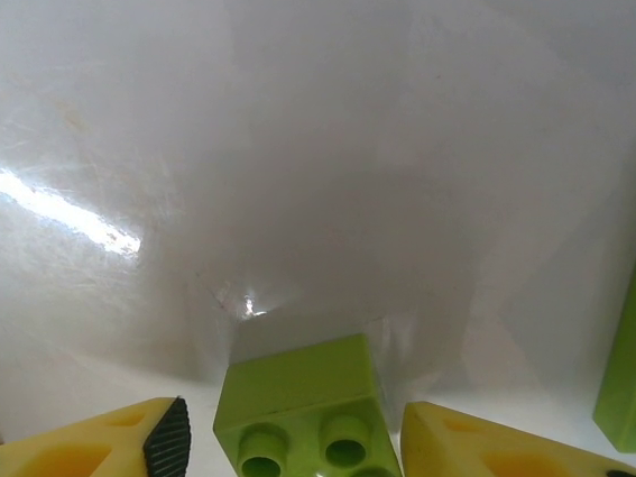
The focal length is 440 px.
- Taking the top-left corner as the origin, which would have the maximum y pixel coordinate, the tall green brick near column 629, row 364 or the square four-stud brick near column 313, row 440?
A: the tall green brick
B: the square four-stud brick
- B
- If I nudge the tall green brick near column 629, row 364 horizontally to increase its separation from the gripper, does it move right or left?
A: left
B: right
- B
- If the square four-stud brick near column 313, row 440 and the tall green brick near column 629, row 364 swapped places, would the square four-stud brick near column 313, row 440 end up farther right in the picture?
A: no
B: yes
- B
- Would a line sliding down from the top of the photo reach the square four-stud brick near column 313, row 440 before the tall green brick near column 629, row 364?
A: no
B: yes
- A
